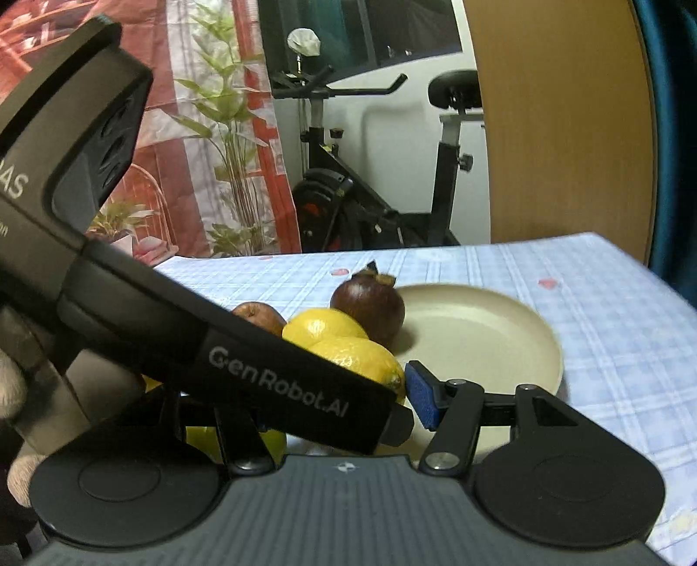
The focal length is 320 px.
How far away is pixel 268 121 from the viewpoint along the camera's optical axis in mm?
1107

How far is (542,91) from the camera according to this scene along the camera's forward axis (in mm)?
377

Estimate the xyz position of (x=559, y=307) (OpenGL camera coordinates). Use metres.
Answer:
(0.208, -0.018, -0.268)

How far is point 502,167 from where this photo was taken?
19.43 inches

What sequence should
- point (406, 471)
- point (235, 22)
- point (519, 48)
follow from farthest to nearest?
1. point (235, 22)
2. point (519, 48)
3. point (406, 471)

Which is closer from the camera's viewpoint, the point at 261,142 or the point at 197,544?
the point at 197,544

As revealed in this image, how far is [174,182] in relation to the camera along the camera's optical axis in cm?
92.1

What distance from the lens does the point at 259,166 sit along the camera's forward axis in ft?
3.715

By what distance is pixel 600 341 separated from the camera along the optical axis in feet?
0.690

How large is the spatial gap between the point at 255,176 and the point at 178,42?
609mm

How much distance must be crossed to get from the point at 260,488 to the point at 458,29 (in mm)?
1343

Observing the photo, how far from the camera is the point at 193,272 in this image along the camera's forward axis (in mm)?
556

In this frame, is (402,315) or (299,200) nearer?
(402,315)

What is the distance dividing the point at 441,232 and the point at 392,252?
0.590 meters

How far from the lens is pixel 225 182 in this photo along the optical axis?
3.454 feet

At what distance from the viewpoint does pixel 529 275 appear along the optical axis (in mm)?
338

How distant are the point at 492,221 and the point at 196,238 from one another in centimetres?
91.5

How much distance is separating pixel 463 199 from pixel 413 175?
0.241 metres

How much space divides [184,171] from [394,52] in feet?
3.429

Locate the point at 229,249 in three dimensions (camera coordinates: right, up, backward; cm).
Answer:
(-41.7, 14.4, -112.2)

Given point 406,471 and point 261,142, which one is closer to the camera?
point 406,471

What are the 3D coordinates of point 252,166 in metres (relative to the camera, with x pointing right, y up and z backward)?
(-0.345, 0.454, -1.111)

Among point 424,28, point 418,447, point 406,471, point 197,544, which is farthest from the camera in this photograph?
point 424,28
